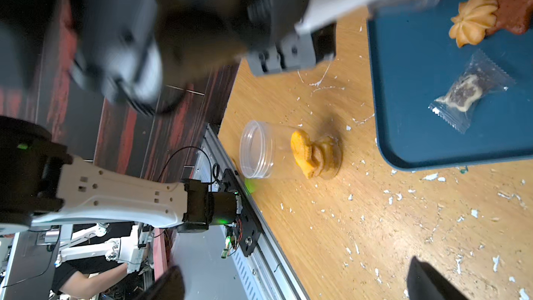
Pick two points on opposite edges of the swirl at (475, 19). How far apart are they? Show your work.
Actual size ≈ 3.6 cm
Opposite edges: (459, 3), (485, 29)
Apparent size = √((485 − 459)² + (29 − 3)²) = 37 px
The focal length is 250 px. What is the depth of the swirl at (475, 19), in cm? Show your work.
Depth = focal length × actual size ÷ apparent size = 250 × 3.6 ÷ 37 = 24.3 cm
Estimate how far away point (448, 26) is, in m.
0.259
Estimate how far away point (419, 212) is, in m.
0.261
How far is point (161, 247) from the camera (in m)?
0.882
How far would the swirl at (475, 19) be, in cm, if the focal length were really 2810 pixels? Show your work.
Depth = focal length × actual size ÷ apparent size = 2810 × 3.6 ÷ 37 = 273.4 cm
